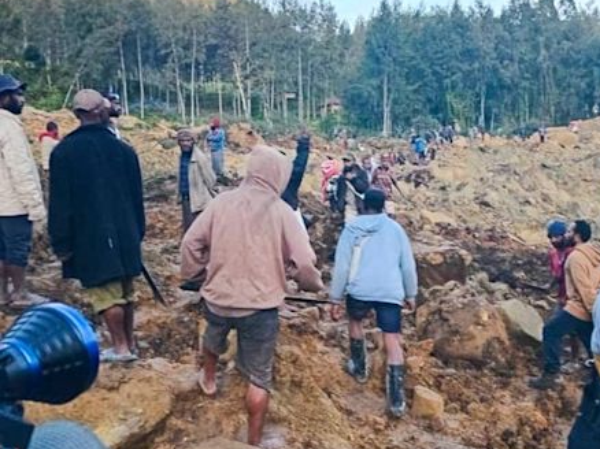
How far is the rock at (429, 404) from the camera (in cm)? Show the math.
Endpoints: (427, 387), (427, 419)
True size ≈ 21.3 cm
Size in the image = 419 - 387 = 32 px
Focal length ≈ 860 px
Distance = focal length · true size / size in the image = 860 · 21.3 / 32 = 572.4 cm
